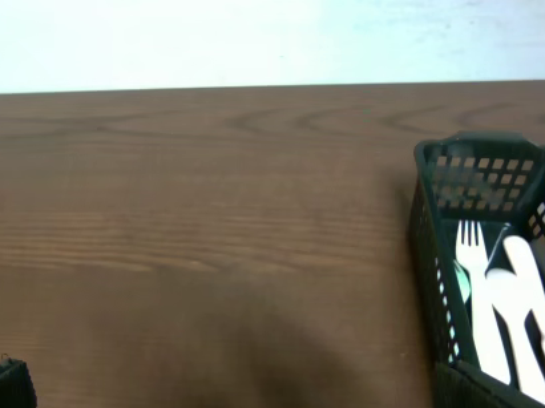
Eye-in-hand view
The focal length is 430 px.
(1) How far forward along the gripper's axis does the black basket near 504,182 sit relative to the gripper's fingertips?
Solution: approx. 299 millimetres
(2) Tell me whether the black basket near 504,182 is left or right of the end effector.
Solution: right
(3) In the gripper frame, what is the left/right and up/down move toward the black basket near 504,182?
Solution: 251 millimetres right, then 59 millimetres down
